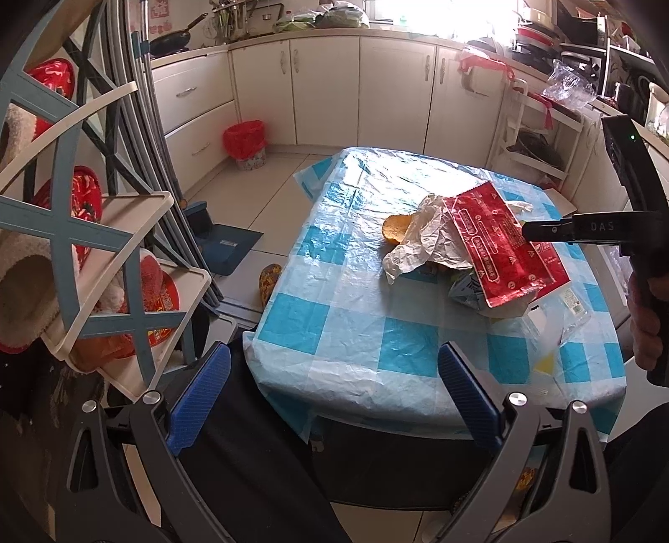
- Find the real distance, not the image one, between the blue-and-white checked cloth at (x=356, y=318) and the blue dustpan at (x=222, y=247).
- 74.3 cm
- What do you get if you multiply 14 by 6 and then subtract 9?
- You get 75
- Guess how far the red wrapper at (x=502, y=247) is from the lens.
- 21.0 cm
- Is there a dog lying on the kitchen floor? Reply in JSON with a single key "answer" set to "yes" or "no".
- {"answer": "no"}
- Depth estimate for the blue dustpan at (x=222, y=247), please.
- 85.2 cm
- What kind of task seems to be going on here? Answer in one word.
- Cleaning
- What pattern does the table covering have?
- The table covering has a blue and white checked pattern.
